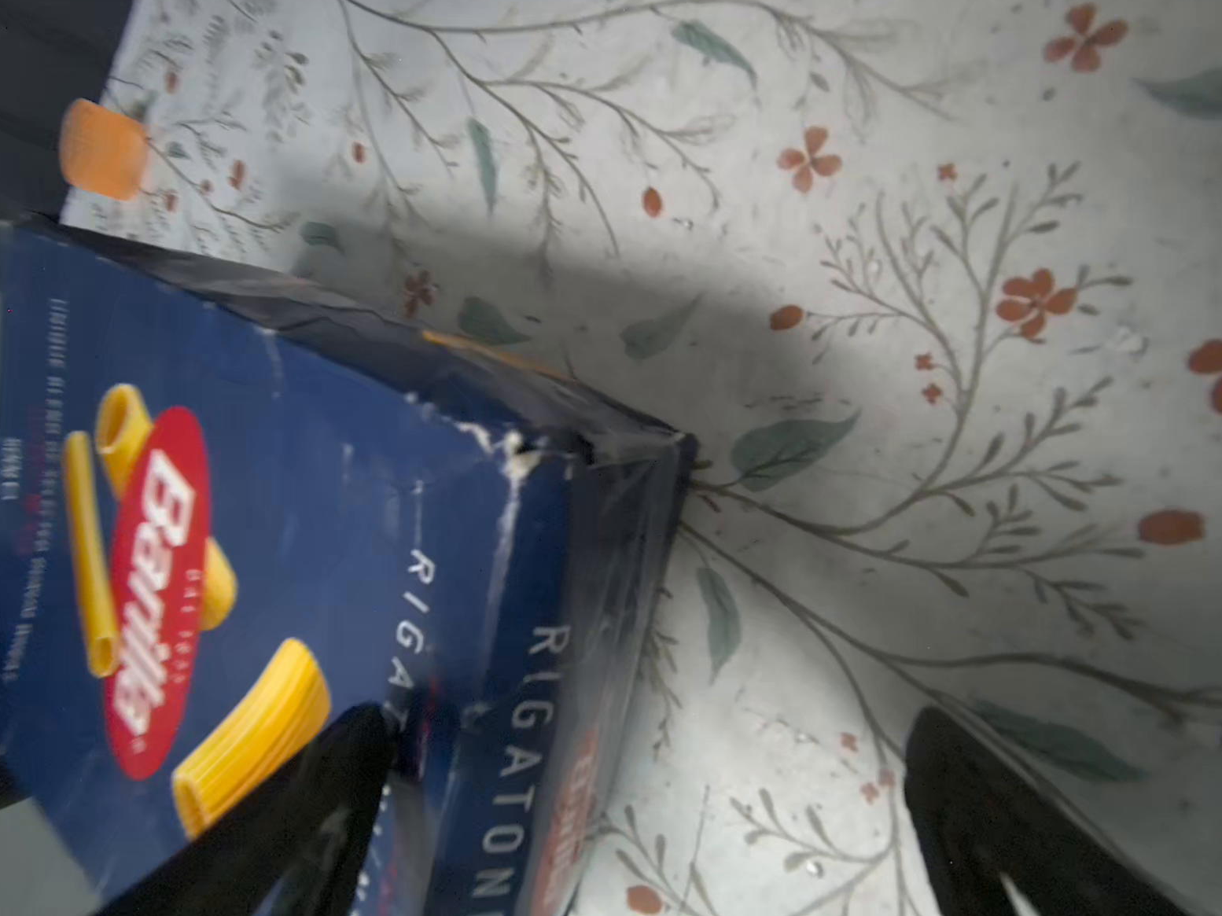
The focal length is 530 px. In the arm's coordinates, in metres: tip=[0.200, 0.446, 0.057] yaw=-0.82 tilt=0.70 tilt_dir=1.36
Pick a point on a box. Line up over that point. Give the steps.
Box: pixel (388, 518)
Going straight down, the gripper lands at: (727, 669)
Offset right in the image ≈ -0.035 m
Offset up in the image ≈ 0.038 m
Image right, in the arm's axes = (cos(yaw), sin(yaw)) = (cos(-0.82), sin(-0.82)) = (0.682, -0.731)
Image up, in the arm's axes = (-sin(yaw), cos(yaw)) = (0.731, 0.682)
Move = offset right × image right + offset up × image up = -0.035 × (0.682, -0.731) + 0.038 × (0.731, 0.682) = (0.004, 0.052) m
Target = tip + move = (0.200, 0.446) + (0.004, 0.052) = (0.204, 0.498) m
Length of the move = √(0.004² + 0.052²) = 0.052 m
Lined up before moving (within 0.02 m)? 0.052 ≥ 0.02, so no
